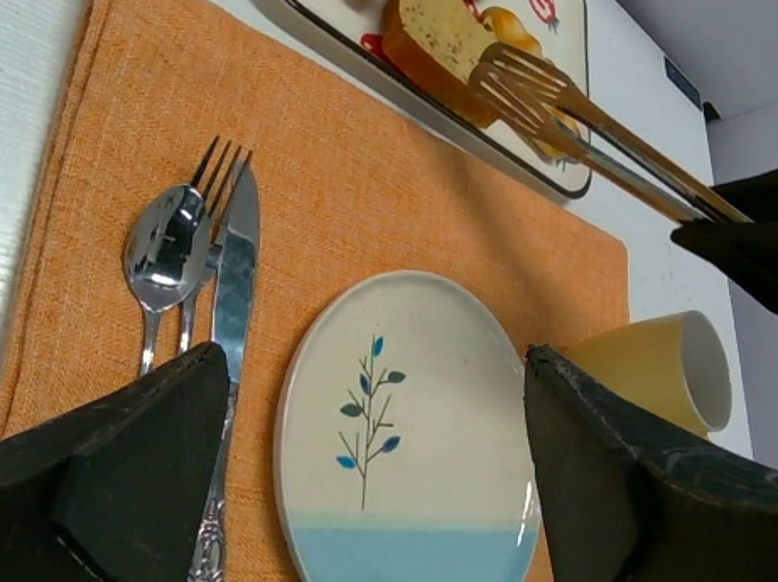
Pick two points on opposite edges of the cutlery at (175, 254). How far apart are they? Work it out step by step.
Physical size: about 3.3 cm
Endpoints: (127, 242), (205, 262)
Size in the image = sqrt((205 - 127)^2 + (262 - 242)^2) = 81 px
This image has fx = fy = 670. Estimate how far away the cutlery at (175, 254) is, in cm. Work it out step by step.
Distance from the camera = focal length * physical size / size in the image = 670 * 3.3 / 81 = 27.3 cm
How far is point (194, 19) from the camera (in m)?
0.317
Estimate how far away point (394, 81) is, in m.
0.432
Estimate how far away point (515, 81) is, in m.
0.386
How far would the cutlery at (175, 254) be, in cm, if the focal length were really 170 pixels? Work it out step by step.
Distance from the camera = focal length * physical size / size in the image = 170 * 3.3 / 81 = 6.9 cm
